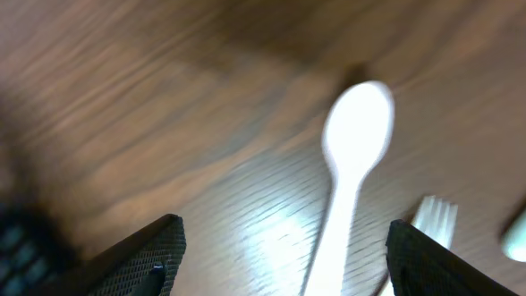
Could you estimate how far the white fork located at (436,215) is from the fingertips of the gripper in centimetres?
Roughly 12.7 cm.
Is the gripper pointing at the white spoon located at (356,133) tightly enough, meaning within 3 cm? True or false?
False.
How much further along its pointing direction must the tool tip go to reach the level of the white spoon located at (356,133) in centimetres?
Roughly 7.9 cm.
